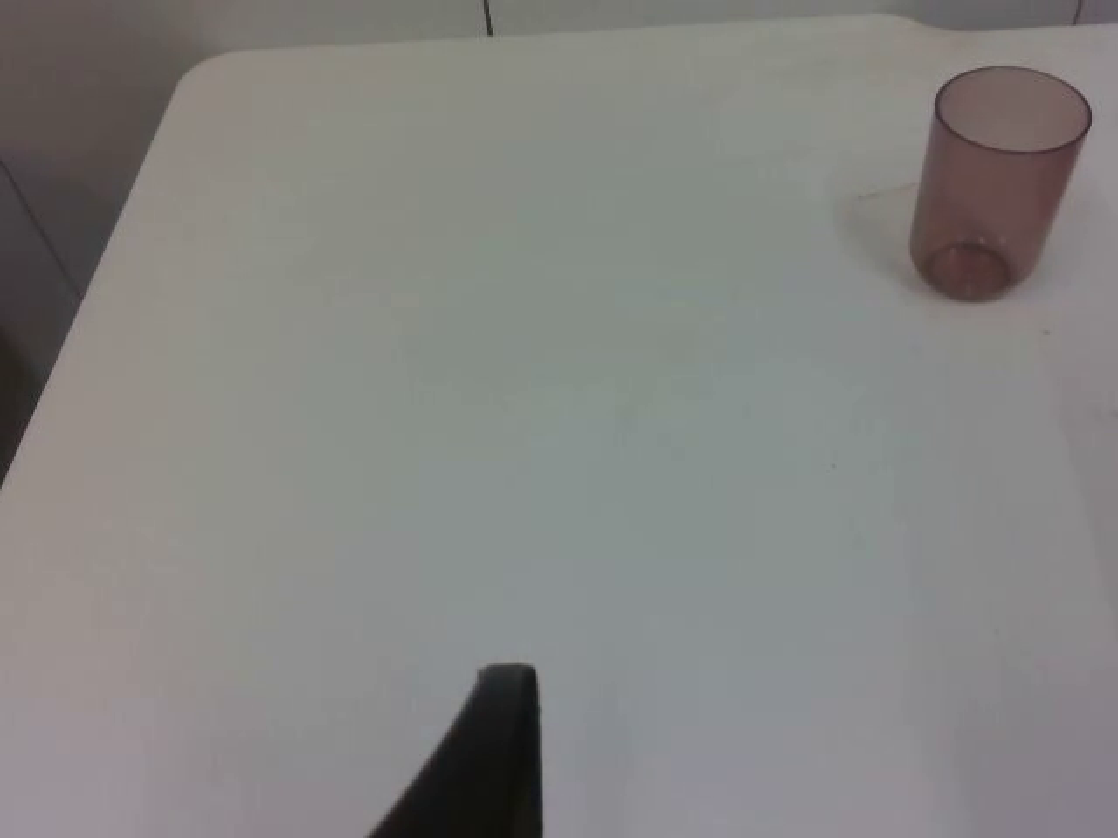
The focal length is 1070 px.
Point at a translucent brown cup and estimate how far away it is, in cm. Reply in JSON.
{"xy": [1010, 126], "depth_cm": 53.7}
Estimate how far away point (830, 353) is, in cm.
53.8
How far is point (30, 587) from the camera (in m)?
0.476
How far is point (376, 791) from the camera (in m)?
0.405
